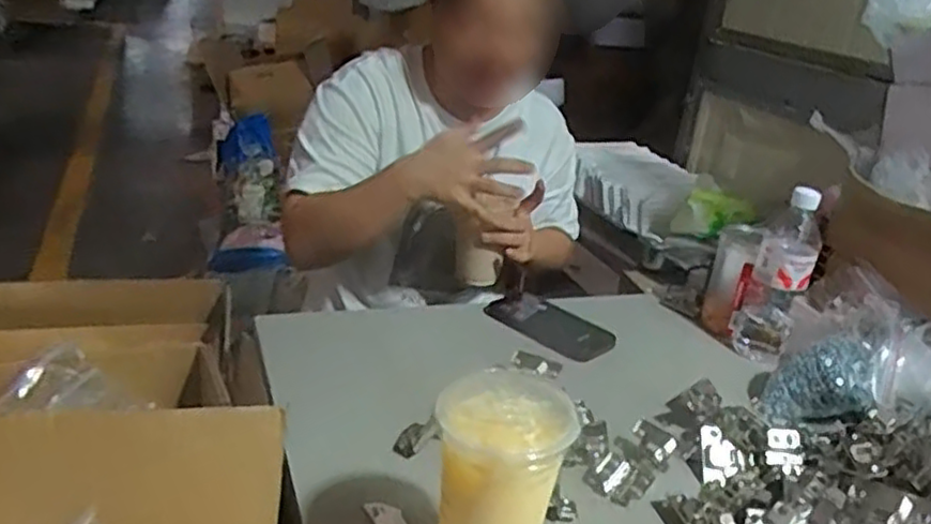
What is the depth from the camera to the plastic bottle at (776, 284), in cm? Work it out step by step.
Edges: (814, 188), (749, 358)
True span parallel to the image plane ≈ 23.1 cm
Apparent span = √((814 - 749)² + (358 - 188)²) = 182 px
Focal length ≈ 730 px
Distance = focal length · true span / apparent span = 730 · 23.1 / 182 = 92.7 cm
